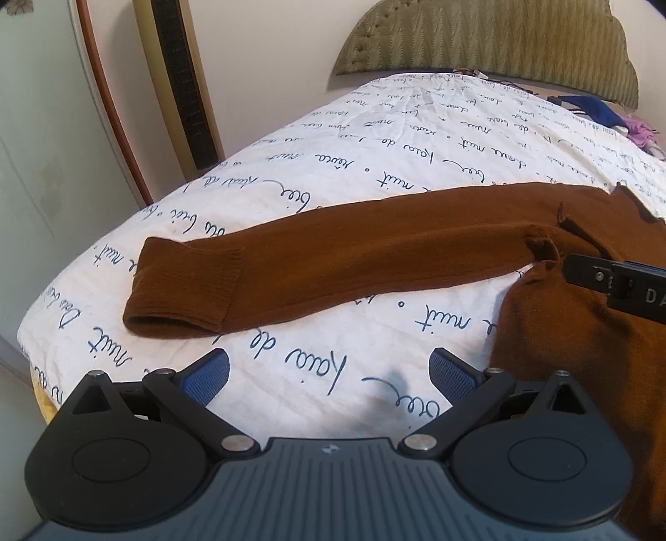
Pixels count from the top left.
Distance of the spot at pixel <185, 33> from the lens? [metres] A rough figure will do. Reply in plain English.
Relative to the camera, the spot at pixel <185, 33> sits at a depth of 0.50 metres.

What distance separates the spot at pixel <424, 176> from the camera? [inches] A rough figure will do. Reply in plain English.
In this image, the depth of the spot at pixel <424, 176> is roughly 12 inches.

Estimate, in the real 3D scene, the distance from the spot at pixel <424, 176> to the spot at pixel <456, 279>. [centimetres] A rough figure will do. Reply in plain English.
In the real scene, the spot at pixel <424, 176> and the spot at pixel <456, 279> are separated by 14 centimetres, point to point.

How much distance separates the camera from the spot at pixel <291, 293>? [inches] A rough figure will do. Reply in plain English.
The estimated depth of the spot at pixel <291, 293> from the camera is 8 inches.

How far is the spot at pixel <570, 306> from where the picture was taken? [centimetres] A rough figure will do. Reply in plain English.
The distance between the lens and the spot at pixel <570, 306> is 19 centimetres.

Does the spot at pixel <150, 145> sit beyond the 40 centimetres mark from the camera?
yes

